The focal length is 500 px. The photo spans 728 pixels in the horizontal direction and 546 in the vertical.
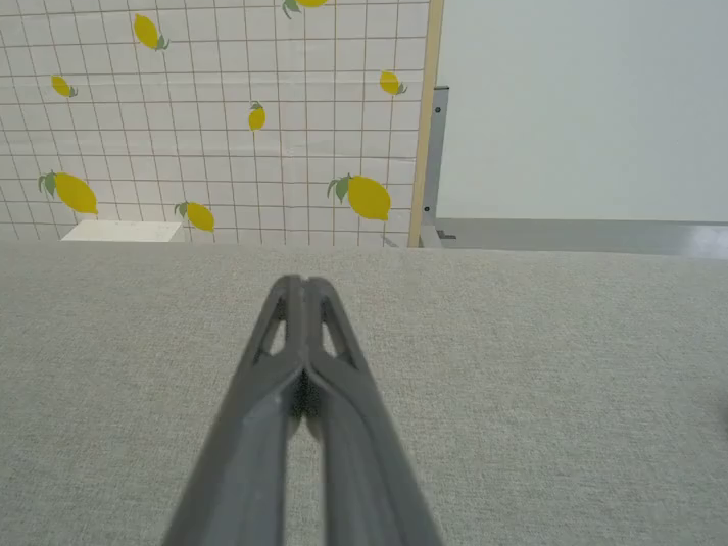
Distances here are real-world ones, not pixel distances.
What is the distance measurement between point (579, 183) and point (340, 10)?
0.63 meters

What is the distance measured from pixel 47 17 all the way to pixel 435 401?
2.976 feet

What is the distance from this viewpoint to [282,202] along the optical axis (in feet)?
3.14

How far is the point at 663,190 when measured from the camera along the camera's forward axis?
3.729 ft

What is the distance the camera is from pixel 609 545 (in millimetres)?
232

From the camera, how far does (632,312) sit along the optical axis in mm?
386

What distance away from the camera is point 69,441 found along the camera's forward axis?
0.25 meters

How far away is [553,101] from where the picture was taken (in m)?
1.03

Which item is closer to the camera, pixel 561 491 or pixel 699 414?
pixel 561 491

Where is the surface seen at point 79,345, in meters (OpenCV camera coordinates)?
(-0.187, 0.049, 0.313)

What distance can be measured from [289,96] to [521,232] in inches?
24.27

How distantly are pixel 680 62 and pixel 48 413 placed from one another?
1159 mm

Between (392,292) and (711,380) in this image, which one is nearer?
(711,380)

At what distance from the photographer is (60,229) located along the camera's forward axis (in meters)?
0.98

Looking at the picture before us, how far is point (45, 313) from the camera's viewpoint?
342 mm

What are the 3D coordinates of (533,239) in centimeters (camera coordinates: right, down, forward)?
(37.3, -7.7, 119.5)

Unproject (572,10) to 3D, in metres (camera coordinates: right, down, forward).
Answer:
(0.375, -0.476, 0.946)

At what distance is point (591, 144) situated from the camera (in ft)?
3.55

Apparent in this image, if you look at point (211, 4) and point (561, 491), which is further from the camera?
point (211, 4)

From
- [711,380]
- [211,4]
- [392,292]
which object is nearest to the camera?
[711,380]

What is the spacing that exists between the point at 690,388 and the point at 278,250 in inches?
11.97

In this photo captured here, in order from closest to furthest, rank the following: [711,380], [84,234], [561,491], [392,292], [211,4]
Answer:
1. [561,491]
2. [711,380]
3. [392,292]
4. [211,4]
5. [84,234]

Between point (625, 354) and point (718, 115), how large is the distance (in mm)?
950
